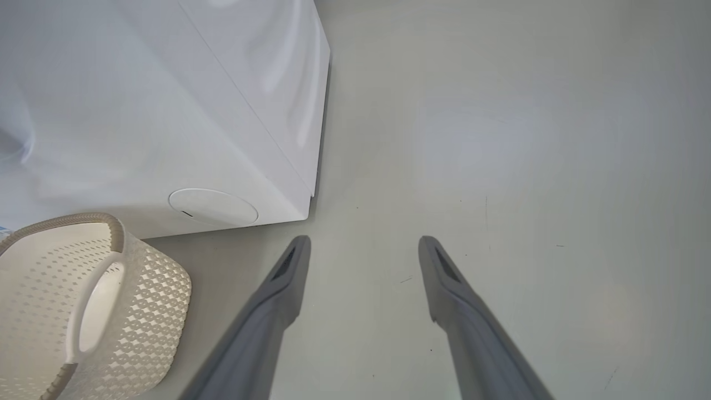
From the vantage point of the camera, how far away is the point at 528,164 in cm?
35.0

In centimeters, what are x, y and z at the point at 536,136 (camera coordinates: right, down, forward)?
(24.7, -8.6, 36.6)

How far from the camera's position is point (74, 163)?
0.265 meters

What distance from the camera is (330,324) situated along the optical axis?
318 mm

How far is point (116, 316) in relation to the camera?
27.1cm

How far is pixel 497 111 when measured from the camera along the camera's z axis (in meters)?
0.405

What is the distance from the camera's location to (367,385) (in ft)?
0.912

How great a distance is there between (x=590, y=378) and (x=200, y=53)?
43.2 centimetres

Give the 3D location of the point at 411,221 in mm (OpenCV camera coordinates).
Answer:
(73, 29, 354)

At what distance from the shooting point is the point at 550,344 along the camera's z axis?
0.829 feet

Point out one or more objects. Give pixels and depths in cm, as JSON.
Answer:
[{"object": "washing machine", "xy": [139, 110], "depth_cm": 21.0}]

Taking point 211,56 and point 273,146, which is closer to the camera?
point 211,56

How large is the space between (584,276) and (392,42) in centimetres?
52.6

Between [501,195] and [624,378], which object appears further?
[501,195]

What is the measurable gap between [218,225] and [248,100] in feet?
0.703

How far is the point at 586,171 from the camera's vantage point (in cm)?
32.4

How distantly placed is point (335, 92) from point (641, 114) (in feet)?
1.538

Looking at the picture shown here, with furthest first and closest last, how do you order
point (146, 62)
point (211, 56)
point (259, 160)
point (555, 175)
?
point (555, 175)
point (259, 160)
point (211, 56)
point (146, 62)
